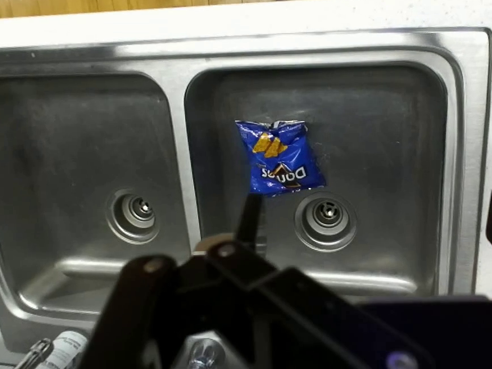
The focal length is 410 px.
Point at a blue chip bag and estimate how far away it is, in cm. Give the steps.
Position in the image: (283, 166)
Edge pixels: (273, 122), (288, 191)
Size in the image = sqrt((288 - 273)^2 + (191 - 122)^2) = 71 px
Real size ≈ 11.7 cm
Distance = focal length * real size / size in the image = 410 * 11.7 / 71 = 67.6 cm
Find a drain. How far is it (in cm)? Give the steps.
Position in the image: (324, 213)
Edge pixels: (295, 221), (355, 221)
Size in the image = 355 - 295 = 60 px
Real size ≈ 11.1 cm
Distance = focal length * real size / size in the image = 410 * 11.1 / 60 = 75.8 cm
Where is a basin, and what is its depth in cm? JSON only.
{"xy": [94, 148], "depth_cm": 77.9}
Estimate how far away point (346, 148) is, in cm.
69.6
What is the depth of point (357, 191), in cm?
71.8
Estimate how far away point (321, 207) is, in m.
0.785
